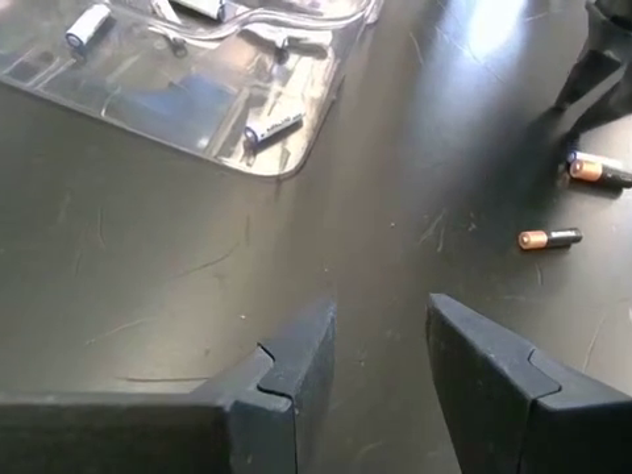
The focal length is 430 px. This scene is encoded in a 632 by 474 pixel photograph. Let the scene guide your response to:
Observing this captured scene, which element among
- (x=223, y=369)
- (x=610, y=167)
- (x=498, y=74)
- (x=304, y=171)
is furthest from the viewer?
(x=498, y=74)

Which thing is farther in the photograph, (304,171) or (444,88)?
(444,88)

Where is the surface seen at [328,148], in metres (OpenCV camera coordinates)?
(0.008, -0.055, 0.265)

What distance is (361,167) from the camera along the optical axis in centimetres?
26.1

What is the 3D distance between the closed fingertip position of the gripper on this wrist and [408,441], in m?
0.10

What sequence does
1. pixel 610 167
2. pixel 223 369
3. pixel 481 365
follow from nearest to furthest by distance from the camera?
pixel 481 365
pixel 223 369
pixel 610 167

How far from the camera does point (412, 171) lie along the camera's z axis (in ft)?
0.88

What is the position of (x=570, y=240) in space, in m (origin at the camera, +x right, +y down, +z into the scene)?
(0.160, 0.002, 0.257)

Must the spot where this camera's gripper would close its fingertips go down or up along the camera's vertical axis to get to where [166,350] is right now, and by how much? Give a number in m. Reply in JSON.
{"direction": "down", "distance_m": 0.028}

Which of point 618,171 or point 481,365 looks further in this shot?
point 618,171

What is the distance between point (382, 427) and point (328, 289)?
68 mm

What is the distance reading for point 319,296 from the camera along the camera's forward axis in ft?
0.69

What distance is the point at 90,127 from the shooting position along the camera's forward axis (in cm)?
23.9

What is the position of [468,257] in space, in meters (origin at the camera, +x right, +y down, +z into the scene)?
(0.088, 0.012, 0.241)

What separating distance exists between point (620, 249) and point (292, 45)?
0.27 metres

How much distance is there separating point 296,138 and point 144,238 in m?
0.11

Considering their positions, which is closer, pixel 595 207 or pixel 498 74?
pixel 595 207

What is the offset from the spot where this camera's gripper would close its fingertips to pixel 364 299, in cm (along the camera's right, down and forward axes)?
(0.8, 1.1, 10.6)

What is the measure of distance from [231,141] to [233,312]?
0.11m

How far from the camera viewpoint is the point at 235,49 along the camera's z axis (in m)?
0.29

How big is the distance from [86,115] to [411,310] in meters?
0.21

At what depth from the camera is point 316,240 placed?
228 millimetres

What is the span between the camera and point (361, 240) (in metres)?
0.23

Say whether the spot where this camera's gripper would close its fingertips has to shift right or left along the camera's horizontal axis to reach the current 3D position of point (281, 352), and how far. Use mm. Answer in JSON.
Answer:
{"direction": "left", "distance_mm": 22}

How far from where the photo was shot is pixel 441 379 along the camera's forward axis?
3.56 inches

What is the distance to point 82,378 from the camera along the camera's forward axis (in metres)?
0.17

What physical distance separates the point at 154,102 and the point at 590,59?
0.33 m
